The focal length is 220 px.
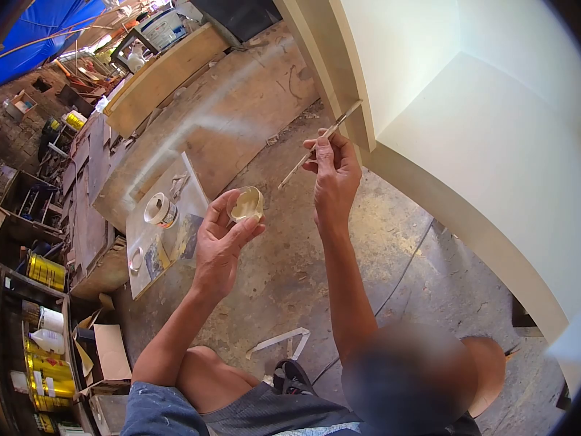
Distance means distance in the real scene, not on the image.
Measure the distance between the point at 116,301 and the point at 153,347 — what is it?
137.2cm

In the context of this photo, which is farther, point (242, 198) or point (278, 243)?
point (278, 243)

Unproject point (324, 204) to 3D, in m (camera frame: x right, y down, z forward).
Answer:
(0.044, -0.017, 0.287)

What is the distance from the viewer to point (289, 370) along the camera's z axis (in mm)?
559

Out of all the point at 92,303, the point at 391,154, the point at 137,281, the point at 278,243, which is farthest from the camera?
the point at 92,303

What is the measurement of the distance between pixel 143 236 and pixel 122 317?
0.89 meters

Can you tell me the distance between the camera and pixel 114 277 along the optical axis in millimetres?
1009

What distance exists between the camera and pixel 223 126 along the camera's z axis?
97.5 centimetres

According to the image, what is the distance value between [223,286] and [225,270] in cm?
2.5

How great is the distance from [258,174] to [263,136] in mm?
214

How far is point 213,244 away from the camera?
28.0cm

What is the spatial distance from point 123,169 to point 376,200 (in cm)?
110.7

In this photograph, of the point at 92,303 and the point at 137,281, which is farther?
the point at 92,303

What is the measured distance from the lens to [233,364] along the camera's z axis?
0.67 meters

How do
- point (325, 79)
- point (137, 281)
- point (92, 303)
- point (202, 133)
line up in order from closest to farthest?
point (325, 79), point (137, 281), point (202, 133), point (92, 303)

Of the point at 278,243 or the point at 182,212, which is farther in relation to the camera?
the point at 278,243

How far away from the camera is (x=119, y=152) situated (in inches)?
44.74

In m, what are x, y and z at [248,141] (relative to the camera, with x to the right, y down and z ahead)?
(-0.207, -0.382, 1.046)

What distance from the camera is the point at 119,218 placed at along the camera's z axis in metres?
0.85

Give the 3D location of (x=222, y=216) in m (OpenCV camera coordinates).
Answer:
(-0.103, -0.003, 0.325)

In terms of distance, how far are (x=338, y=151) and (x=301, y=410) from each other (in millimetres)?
484

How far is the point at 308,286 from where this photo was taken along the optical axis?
70.1 cm

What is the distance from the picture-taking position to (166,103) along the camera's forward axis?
0.86 m
